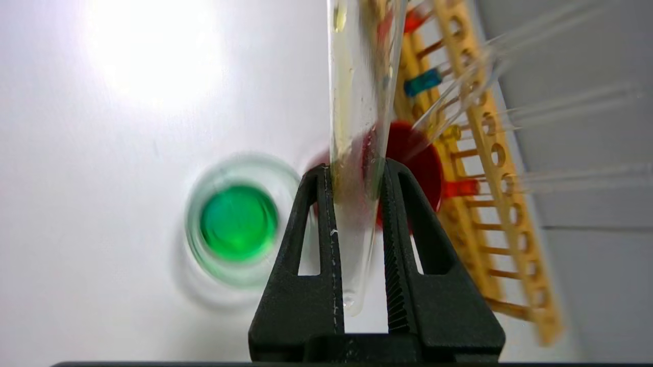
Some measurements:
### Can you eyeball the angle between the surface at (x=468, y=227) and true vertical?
87°.

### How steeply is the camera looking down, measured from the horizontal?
57°.

